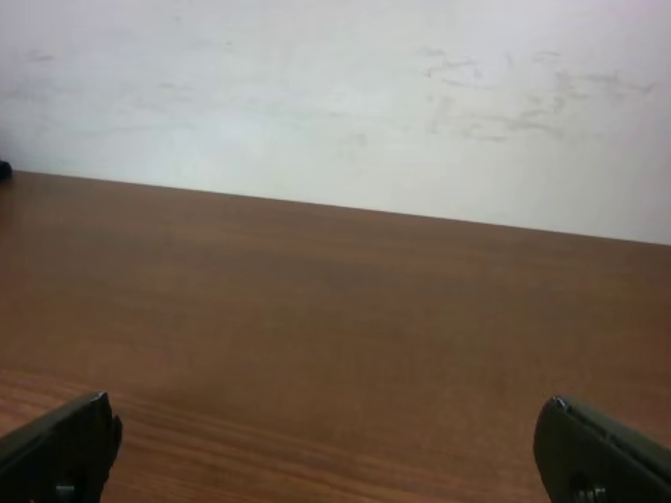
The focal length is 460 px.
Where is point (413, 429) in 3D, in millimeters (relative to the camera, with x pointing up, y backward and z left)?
(-121, -308, -52)

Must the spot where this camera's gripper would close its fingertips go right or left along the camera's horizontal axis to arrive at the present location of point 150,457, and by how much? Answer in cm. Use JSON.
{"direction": "left", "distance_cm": 11.3}

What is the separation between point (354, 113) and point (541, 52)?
0.222m

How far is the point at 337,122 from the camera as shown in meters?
0.584

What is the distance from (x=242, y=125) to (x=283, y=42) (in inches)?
4.70

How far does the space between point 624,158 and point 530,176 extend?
0.345 ft

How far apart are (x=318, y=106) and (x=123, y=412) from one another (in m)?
0.420

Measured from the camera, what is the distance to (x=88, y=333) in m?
0.377

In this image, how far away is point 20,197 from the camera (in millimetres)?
615

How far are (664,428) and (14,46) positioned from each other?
2.750 ft

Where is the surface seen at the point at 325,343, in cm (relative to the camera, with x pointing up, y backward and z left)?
(-7.7, -38.1, 0.9)

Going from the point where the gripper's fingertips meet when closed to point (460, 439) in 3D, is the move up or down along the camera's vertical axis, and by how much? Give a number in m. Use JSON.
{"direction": "down", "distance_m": 0.090}

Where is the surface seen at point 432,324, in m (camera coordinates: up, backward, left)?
(-0.066, -0.412, -0.087)

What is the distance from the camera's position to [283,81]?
571mm

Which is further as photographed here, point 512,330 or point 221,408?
point 512,330

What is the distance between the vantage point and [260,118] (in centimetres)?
59.9

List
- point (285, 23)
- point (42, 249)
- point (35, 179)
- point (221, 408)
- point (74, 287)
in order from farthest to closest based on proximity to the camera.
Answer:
point (35, 179)
point (285, 23)
point (42, 249)
point (74, 287)
point (221, 408)

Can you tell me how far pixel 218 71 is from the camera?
0.579 m

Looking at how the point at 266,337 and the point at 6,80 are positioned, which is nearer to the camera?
the point at 266,337

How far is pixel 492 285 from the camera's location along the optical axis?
47.5 cm

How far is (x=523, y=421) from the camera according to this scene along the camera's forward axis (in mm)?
318

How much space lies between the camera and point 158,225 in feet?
1.840

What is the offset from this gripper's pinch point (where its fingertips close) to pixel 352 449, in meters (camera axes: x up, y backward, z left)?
(-0.092, -0.196, -0.013)

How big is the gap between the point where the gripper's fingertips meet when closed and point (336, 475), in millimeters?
206

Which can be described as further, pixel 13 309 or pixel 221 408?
pixel 13 309

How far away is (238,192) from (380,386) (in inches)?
15.98

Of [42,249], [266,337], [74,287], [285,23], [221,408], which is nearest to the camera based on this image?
[221,408]
